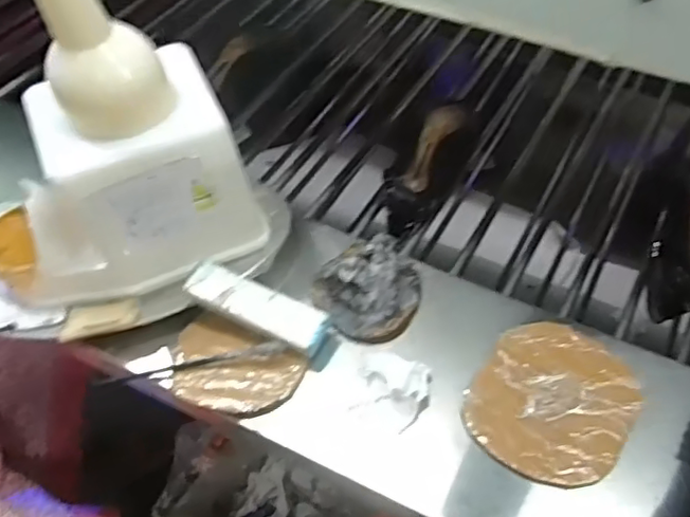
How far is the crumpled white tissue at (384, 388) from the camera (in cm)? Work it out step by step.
Edges: (357, 376), (430, 400)
Physical size: about 6.9 cm
Apparent size = sqrt((430 - 357)^2 + (400 - 376)^2) = 77 px
Focal length: about 630 px
Depth = focal length * physical size / apparent size = 630 * 6.9 / 77 = 56.5 cm
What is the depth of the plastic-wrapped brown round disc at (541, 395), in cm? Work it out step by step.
Edges: (477, 370), (623, 449)
Physical size: about 15.0 cm
Apparent size = sqrt((623 - 477)^2 + (449 - 370)^2) = 166 px
Depth = focal length * physical size / apparent size = 630 * 15.0 / 166 = 56.9 cm
